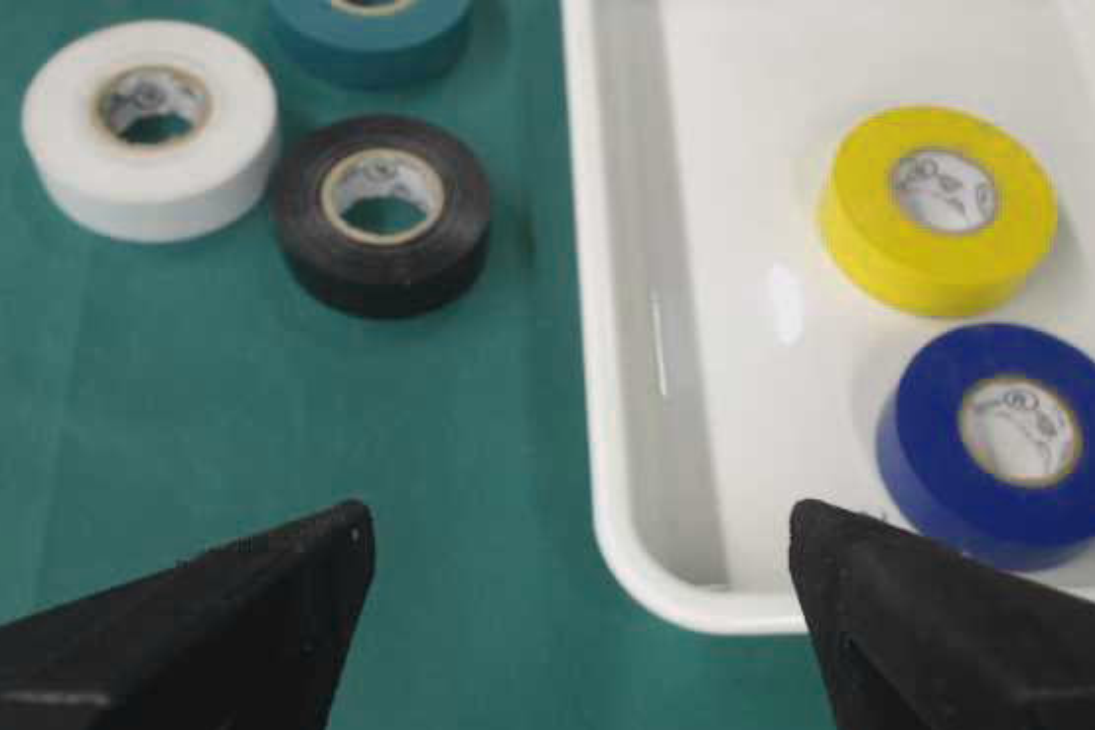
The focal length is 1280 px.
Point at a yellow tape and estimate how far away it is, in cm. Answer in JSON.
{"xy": [938, 216], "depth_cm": 42.6}
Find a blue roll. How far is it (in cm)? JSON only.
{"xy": [1013, 454], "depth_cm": 37.6}
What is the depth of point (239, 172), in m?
0.39
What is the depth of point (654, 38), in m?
0.46
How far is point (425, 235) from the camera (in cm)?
38.1
